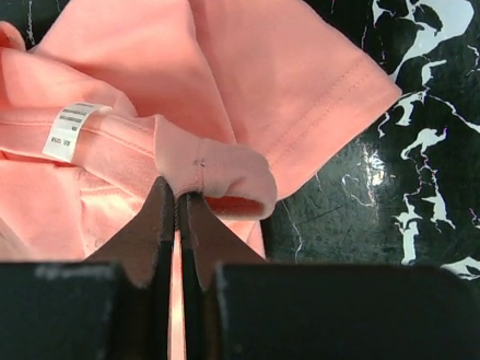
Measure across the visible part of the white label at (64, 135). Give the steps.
Actual span ~ 3.2 cm
Edge pixels: (51, 157), (86, 103)
Span in the image = sqrt((86 - 51)**2 + (157 - 103)**2) = 64 px
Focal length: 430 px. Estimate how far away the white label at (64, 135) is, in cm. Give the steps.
Depth = focal length * actual span / span in the image = 430 * 3.2 / 64 = 21.5 cm
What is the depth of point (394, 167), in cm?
21.9
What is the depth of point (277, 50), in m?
0.210
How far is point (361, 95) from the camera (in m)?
0.203
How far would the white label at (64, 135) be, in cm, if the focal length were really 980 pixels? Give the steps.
Depth = focal length * actual span / span in the image = 980 * 3.2 / 64 = 49.0 cm
